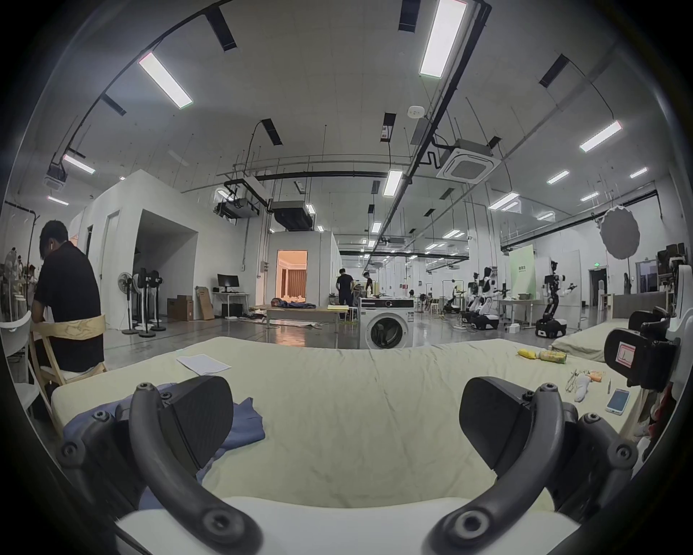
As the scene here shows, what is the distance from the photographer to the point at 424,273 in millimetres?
8357

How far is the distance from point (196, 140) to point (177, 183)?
3005mm

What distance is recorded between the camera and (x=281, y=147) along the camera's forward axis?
5.409m

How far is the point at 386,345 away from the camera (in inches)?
85.95

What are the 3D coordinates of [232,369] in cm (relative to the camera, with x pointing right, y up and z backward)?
(-46.0, -36.7, -68.6)

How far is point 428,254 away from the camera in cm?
828.6

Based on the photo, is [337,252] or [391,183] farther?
[337,252]

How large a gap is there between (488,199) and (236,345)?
29.591 ft

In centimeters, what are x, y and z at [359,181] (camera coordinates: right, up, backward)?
(48.6, 383.2, -756.1)

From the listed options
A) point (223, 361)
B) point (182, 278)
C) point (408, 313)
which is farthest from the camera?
point (182, 278)

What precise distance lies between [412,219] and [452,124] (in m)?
5.609

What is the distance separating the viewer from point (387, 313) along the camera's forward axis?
2138mm

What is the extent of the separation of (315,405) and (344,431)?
14.9cm

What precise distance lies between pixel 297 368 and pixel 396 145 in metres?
6.444

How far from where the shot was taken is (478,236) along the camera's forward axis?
21.168ft

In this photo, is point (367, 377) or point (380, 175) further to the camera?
point (380, 175)

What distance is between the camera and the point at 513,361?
723mm

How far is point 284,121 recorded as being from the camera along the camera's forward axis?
14.045 feet

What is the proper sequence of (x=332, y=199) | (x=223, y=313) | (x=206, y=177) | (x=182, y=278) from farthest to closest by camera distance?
(x=332, y=199) > (x=206, y=177) > (x=223, y=313) > (x=182, y=278)

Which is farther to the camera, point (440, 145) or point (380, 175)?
point (380, 175)

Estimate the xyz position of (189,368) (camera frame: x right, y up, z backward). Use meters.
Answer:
(-0.606, -0.349, -0.585)

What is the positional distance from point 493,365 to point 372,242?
8.563 metres

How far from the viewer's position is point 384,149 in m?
5.452
